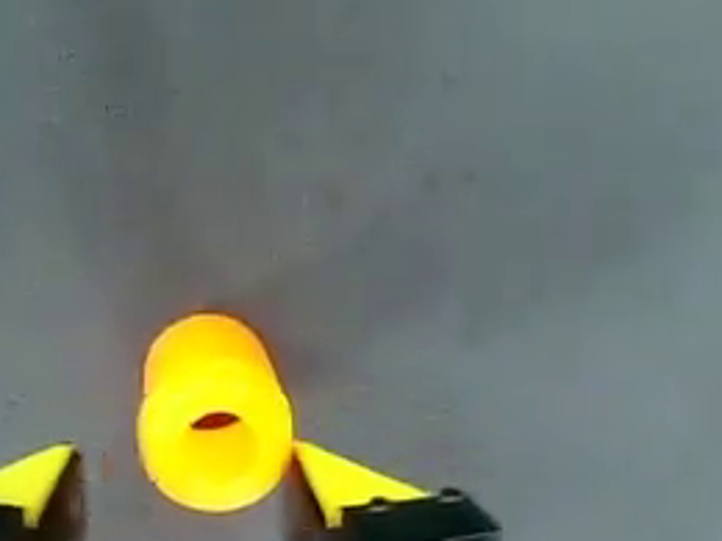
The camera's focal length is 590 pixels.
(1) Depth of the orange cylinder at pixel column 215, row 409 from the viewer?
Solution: around 9.8 cm
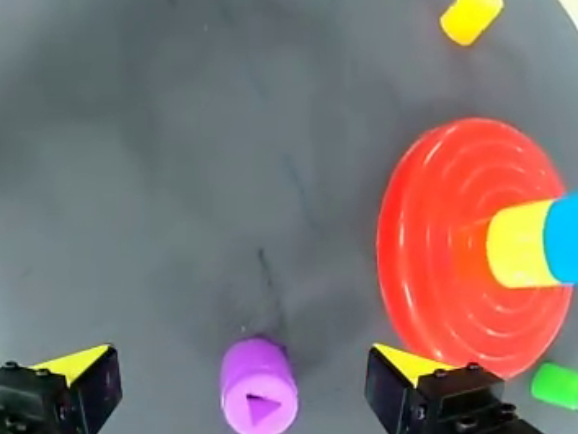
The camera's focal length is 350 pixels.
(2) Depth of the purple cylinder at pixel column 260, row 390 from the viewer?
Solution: around 11.8 cm
